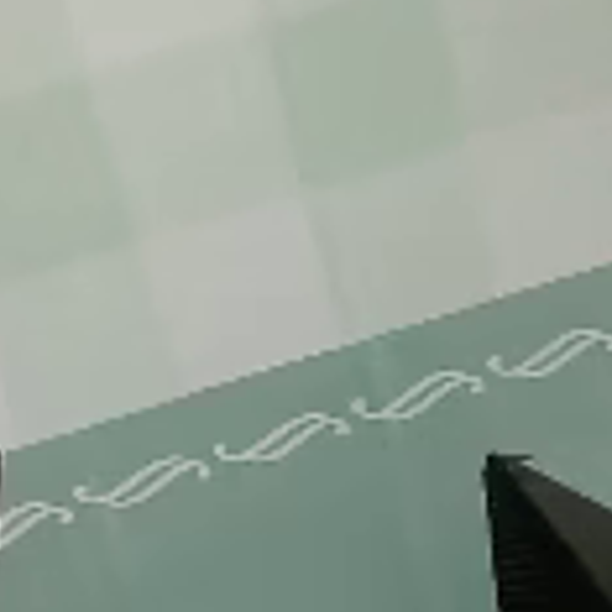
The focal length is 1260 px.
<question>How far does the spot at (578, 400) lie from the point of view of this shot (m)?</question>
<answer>Looks like 0.318 meters.</answer>
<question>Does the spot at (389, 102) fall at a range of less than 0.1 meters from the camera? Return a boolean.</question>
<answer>False</answer>
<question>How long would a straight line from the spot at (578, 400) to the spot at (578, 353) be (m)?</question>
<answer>Somewhere around 0.013 meters.</answer>
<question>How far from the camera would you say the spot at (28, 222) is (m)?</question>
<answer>0.279 meters or so.</answer>
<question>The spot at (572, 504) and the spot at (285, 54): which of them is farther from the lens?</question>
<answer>the spot at (285, 54)</answer>
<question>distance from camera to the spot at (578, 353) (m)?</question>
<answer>I'd estimate 0.314 meters.</answer>
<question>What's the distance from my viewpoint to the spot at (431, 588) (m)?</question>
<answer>That's 0.327 meters.</answer>
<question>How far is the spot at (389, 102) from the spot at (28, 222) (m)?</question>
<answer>Somewhere around 0.086 meters.</answer>
